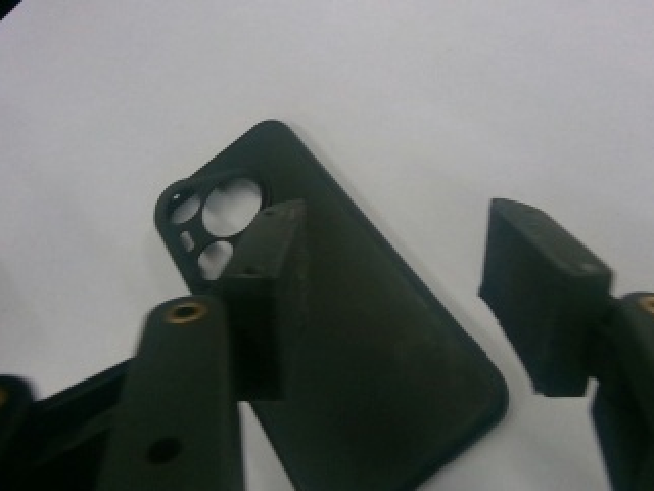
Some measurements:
For this image, is the case near (340, 336) less than 2.5 inches away from the camera?

No.

Which of pixel (154, 279) and pixel (325, 311) is at the greater distance from the camera?

pixel (154, 279)

Quick one: depth of pixel (1, 361) (inches)?

9

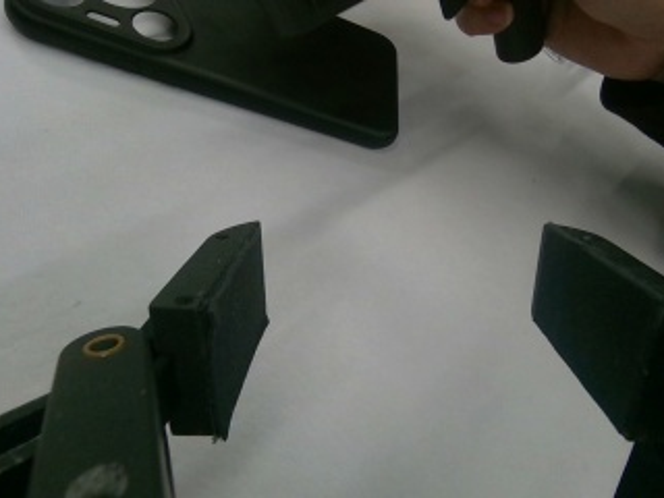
For this image, is pixel (552, 299) less than 2 inches away from the camera?

No.

Which of the case near (258, 63) and pixel (48, 297) is at the greater distance from the camera?

case near (258, 63)

Quick one: depth of pixel (102, 123) (inches)?

7

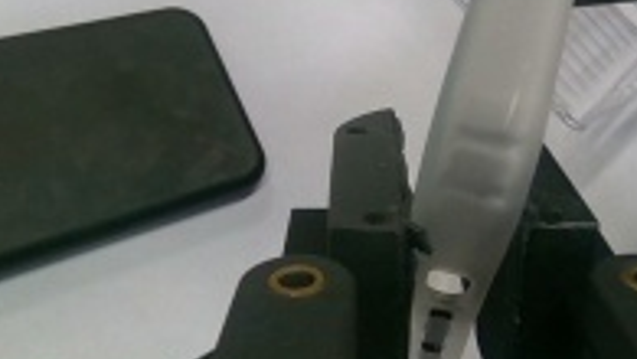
For this image, is pixel (628, 220) less than 8.8 inches away from the camera?

No.

Which of pixel (73, 256) and pixel (338, 259) is at the greater distance from the camera?

pixel (73, 256)

Quick one: depth of pixel (488, 79) (inches)?

3

